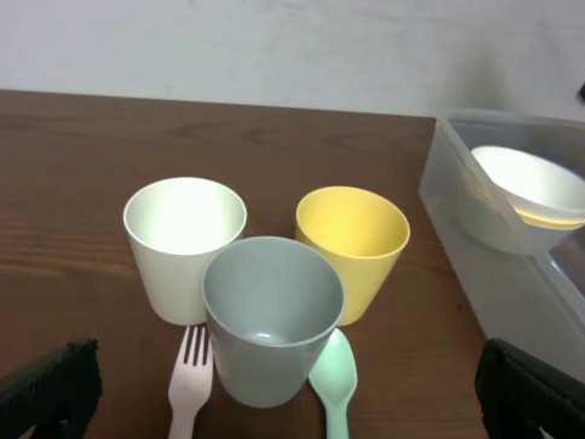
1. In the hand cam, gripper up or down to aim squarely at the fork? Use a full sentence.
Aiming the end effector at the fork requires, in the camera image, a move down.
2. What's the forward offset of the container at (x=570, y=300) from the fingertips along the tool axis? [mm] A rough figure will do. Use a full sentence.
For the fingertips to be even with the container at (x=570, y=300), the arm must advance 102 millimetres.
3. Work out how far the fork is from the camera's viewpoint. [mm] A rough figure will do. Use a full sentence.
Measured from the camera, the fork is 252 millimetres away.
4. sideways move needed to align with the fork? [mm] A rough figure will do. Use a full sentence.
Compared with the fingertips, the fork sits off to the side by 58 millimetres to the left.
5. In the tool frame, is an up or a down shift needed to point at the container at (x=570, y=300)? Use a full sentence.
In the tool frame, pointing straight at the container at (x=570, y=300) requires the gripper to move down.
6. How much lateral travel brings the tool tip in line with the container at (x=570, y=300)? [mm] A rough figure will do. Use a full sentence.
The arm's lateral step to align the jaws with the container at (x=570, y=300) is 157 millimetres to the right.
